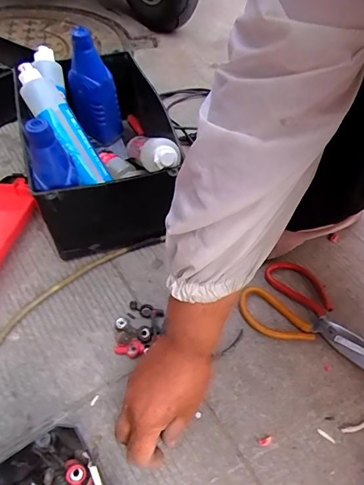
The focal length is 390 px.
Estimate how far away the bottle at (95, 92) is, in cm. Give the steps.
Edges: (80, 25), (104, 146)
True span ~ 20.8 cm
Span in the image = sqrt((104 - 80)**2 + (146 - 25)**2) = 123 px
Depth = focal length * true span / span in the image = 390 * 20.8 / 123 = 66.0 cm
